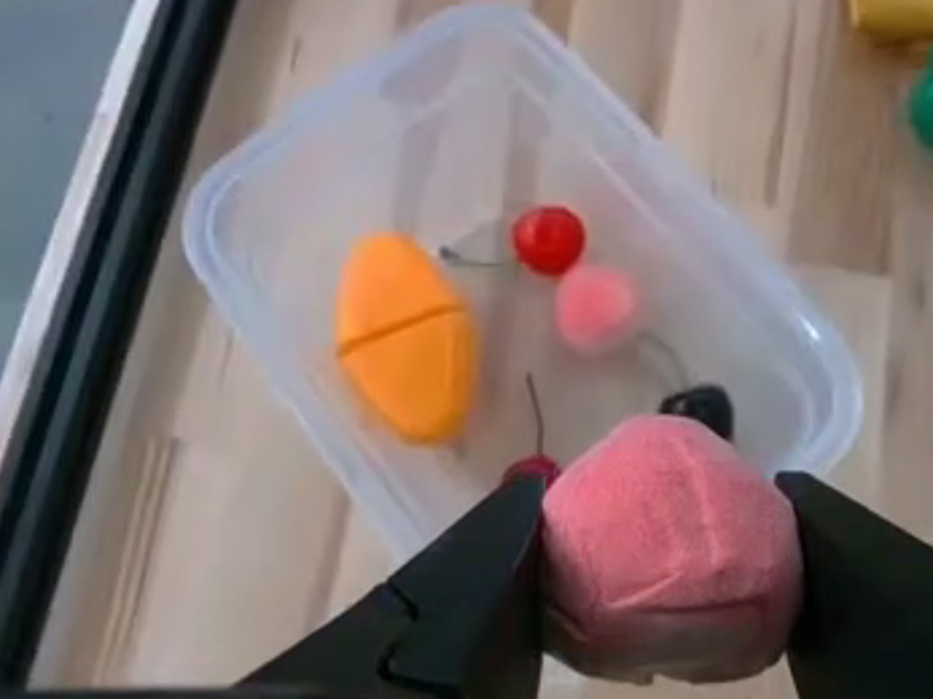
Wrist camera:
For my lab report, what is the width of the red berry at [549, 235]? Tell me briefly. Maybe 26mm.
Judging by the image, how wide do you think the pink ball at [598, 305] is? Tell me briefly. Looks like 29mm.
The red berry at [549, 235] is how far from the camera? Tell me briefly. About 310mm from the camera.
